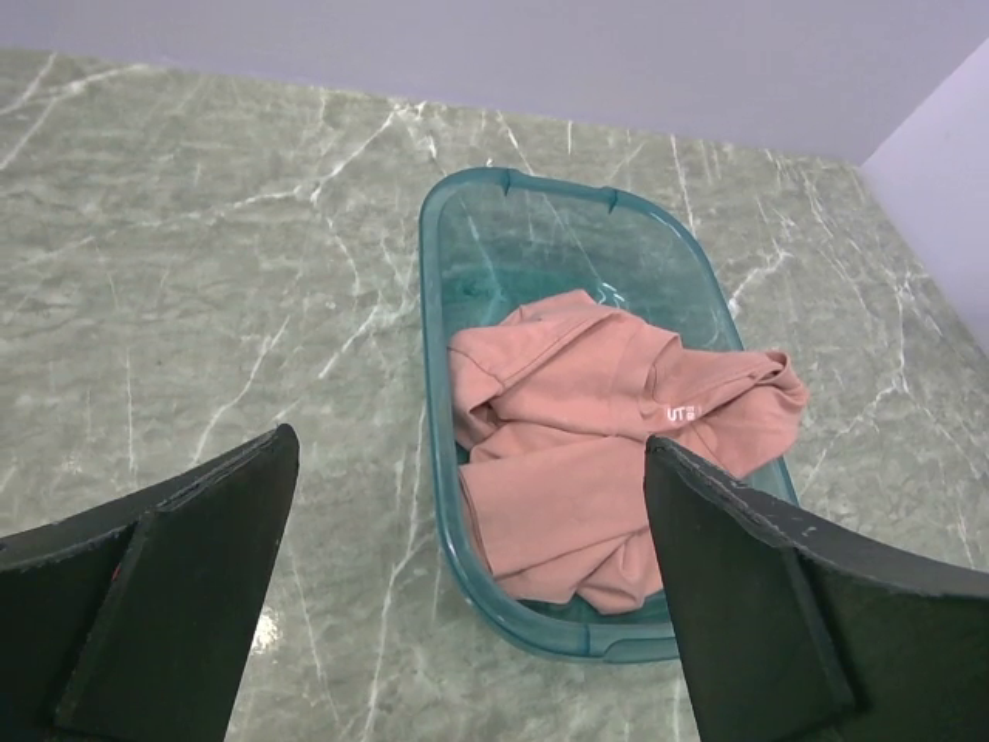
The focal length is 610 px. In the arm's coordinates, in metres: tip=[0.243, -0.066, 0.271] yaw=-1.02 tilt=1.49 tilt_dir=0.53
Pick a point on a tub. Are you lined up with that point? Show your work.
Tub: at (510, 180)
Spot straight below the gripper: (345, 642)
Gap right in the image ~ 0.071 m
Gap up in the image ~ 0.339 m
Image right, in the arm's axes = (cos(yaw), sin(yaw)) = (cos(-1.02), sin(-1.02)) = (0.523, -0.852)
Image up, in the arm's axes = (-sin(yaw), cos(yaw)) = (0.852, 0.523)
Move = gap right * image right + gap up * image up = 0.071 * (0.523, -0.852) + 0.339 * (0.852, 0.523) = (0.326, 0.117) m
New position = tip + move = (0.243, -0.066) + (0.326, 0.117) = (0.569, 0.051) m
Distance to move = sqrt(0.326**2 + 0.117**2) = 0.346 m
Lined up (within 0.02 m)? 0.346 >= 0.02, so no
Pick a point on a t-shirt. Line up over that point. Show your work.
T-shirt: at (587, 433)
Spot straight below the gripper: (345, 642)
Gap right in the image ~ 0.135 m
Gap up in the image ~ 0.130 m
Image right, in the arm's axes = (cos(yaw), sin(yaw)) = (cos(-1.02), sin(-1.02)) = (0.523, -0.852)
Image up, in the arm's axes = (-sin(yaw), cos(yaw)) = (0.852, 0.523)
Move = gap right * image right + gap up * image up = 0.135 * (0.523, -0.852) + 0.130 * (0.852, 0.523) = (0.181, -0.047) m
New position = tip + move = (0.243, -0.066) + (0.181, -0.047) = (0.424, -0.113) m
Distance to move = sqrt(0.181**2 + (-0.047)**2) = 0.187 m
Already lined up (within 0.02 m)? 0.187 >= 0.02, so no
